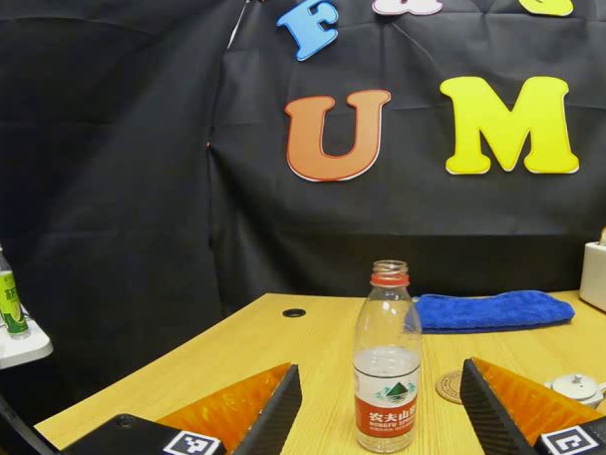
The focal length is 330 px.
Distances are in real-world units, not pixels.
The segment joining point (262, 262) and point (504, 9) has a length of 1134 mm.
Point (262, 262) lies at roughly 913 mm from the camera.
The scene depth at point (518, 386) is 89 mm.
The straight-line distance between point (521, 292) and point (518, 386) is 589 mm.
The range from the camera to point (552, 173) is 580 mm.
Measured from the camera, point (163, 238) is 827 mm away.
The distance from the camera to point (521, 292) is 539 mm.
